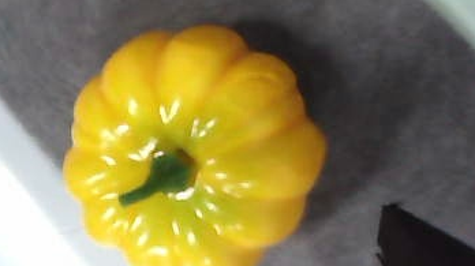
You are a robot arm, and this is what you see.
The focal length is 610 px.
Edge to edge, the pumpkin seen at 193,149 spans 8 cm.
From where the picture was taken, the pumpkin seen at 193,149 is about 18 cm away.
